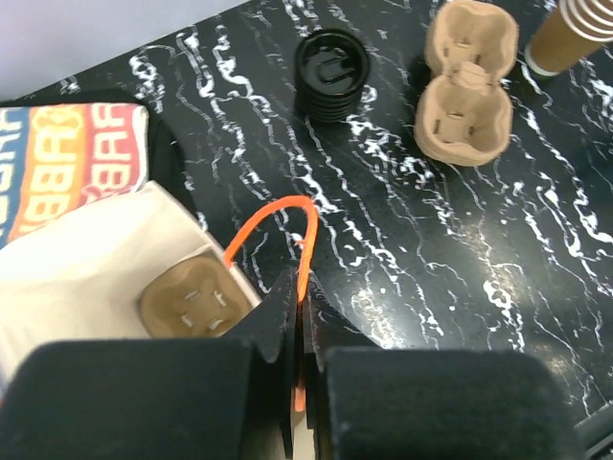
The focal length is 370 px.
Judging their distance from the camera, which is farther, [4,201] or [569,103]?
[569,103]

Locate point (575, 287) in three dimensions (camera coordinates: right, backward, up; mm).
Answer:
(350, -483, -71)

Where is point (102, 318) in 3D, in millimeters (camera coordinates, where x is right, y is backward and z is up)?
(-178, -320, -74)

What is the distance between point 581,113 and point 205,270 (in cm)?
56.2

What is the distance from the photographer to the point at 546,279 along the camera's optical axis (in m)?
0.483

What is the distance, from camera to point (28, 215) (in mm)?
404

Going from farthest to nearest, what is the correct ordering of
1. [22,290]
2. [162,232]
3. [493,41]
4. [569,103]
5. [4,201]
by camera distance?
[569,103]
[493,41]
[4,201]
[162,232]
[22,290]

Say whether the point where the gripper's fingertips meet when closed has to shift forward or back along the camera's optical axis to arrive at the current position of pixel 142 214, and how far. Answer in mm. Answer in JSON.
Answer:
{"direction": "forward", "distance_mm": 78}

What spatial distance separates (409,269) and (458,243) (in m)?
0.075

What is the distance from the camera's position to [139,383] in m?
0.032

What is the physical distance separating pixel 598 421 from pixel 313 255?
405 millimetres

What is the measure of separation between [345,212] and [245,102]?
20.1cm

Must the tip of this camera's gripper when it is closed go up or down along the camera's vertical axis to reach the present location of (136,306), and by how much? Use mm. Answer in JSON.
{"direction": "down", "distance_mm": 60}

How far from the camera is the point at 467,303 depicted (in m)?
0.471

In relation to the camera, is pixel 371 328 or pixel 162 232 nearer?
pixel 162 232

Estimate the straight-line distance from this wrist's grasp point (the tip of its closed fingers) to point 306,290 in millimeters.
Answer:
30

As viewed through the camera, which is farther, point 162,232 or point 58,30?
point 58,30

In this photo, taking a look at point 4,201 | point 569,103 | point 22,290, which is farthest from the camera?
point 569,103

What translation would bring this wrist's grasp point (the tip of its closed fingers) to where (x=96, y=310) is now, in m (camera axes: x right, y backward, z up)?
(-0.177, -0.163, -0.046)

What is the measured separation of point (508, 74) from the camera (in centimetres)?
53.3

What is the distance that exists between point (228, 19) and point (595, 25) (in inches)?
18.04

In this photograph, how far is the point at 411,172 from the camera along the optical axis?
49.8cm

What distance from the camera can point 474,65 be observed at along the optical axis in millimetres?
455

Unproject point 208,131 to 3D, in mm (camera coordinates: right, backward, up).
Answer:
(-131, -492, 134)

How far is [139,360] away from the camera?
33 mm

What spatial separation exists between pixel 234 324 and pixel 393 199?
25.4 centimetres

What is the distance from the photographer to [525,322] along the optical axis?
1.547 feet
